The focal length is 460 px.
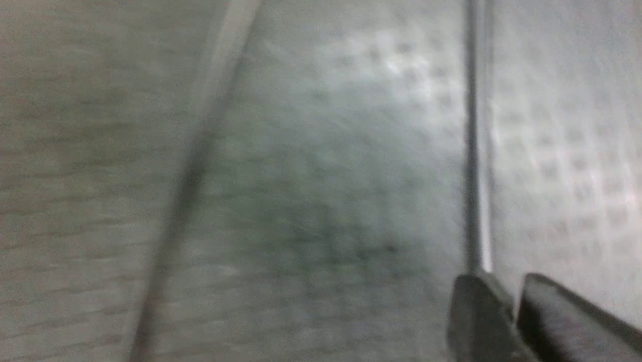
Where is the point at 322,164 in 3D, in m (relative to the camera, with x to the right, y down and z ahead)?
(0.000, -0.006, 0.166)

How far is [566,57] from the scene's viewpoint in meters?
0.160

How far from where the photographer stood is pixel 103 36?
0.166 metres

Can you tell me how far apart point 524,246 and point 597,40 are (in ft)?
0.251

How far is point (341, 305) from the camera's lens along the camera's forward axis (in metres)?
0.171

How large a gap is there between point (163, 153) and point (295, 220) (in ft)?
0.176

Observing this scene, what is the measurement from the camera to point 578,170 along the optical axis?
0.534 ft

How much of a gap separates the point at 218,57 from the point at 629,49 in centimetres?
14.4

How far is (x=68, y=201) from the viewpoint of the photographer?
0.170 metres

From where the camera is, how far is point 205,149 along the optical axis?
0.550 feet

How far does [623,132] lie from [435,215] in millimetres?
72

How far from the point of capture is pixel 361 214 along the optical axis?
6.58 inches

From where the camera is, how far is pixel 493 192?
0.165 metres

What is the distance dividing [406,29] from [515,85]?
0.043 metres

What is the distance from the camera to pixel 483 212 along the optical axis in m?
0.166

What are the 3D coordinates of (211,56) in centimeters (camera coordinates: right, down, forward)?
(-3.9, -4.4, 16.5)

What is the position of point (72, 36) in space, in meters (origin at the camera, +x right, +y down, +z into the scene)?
(-0.088, -0.051, 0.166)
